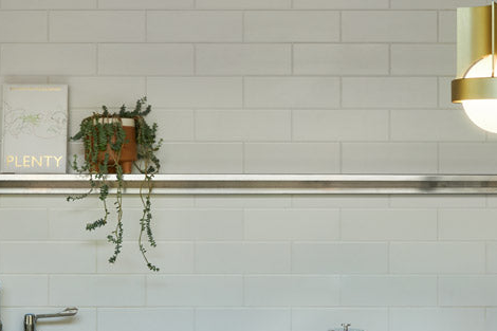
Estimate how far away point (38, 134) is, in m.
3.857
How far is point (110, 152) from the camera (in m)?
3.779
